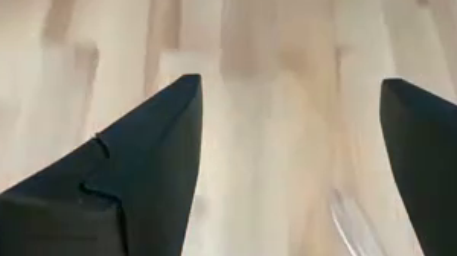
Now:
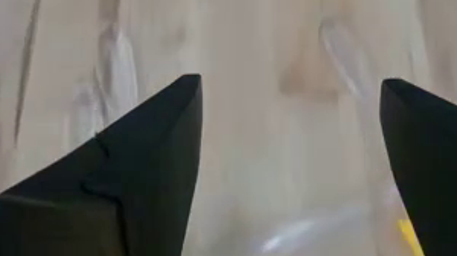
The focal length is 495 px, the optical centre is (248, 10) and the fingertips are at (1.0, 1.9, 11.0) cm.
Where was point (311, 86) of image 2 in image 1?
out of view
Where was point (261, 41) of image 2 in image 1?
[274, 213]
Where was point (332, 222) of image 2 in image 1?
out of view
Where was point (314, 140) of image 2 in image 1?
out of view
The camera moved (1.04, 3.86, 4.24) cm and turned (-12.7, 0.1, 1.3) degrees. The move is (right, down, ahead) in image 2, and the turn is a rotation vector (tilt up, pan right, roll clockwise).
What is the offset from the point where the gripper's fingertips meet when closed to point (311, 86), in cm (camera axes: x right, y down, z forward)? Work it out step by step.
In image 1: out of view, so can't triangulate
Depth by eye ≈ 27.4 cm
Right of the camera = (x - centre x) × depth / focal length = (311 - 248) × 27.4 / 495 = 3.5 cm
Down from the camera = (y - centre y) × depth / focal length = (86 - 10) × 27.4 / 495 = 4.2 cm
From the fingertips = (right, down, depth) - fingertips = (3.5, 4.2, 27.4) - (1.0, 1.9, 11.0) = (2.5, 2.3, 16.4) cm
Between the fingers? no
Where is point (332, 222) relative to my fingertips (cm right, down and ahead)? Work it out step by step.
In image 1: out of view, so can't triangulate
Depth by eye ≈ 24.4 cm
Right of the camera = (x - centre x) × depth / focal length = (332 - 248) × 24.4 / 495 = 4.1 cm
Down from the camera = (y - centre y) × depth / focal length = (222 - 10) × 24.4 / 495 = 10.5 cm
From the fingertips = (right, down, depth) - fingertips = (4.1, 10.5, 24.4) - (1.0, 1.9, 11.0) = (3.1, 8.6, 13.4) cm
Between the fingers? no
